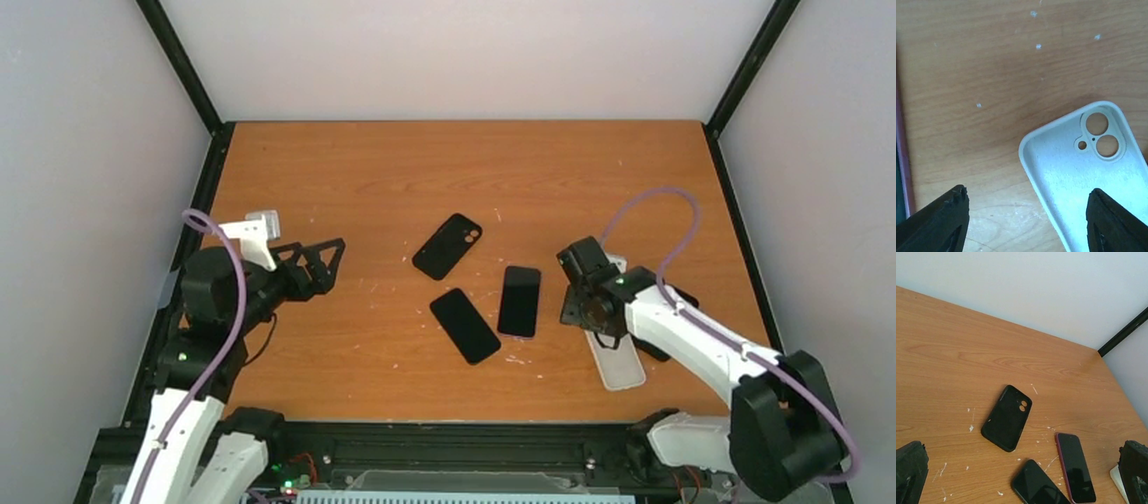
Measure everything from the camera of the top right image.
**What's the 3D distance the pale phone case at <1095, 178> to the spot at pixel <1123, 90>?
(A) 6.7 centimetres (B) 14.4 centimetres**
A

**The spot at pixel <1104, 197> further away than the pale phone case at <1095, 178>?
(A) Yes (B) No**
B

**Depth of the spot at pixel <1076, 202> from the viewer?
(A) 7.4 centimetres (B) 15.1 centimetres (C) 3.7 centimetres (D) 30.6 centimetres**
B

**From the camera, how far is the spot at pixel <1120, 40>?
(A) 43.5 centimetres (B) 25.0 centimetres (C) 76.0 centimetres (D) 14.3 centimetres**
D

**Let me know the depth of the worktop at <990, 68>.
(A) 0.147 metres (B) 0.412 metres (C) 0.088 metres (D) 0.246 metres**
A

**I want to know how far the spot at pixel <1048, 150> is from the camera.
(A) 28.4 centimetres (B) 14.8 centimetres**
B

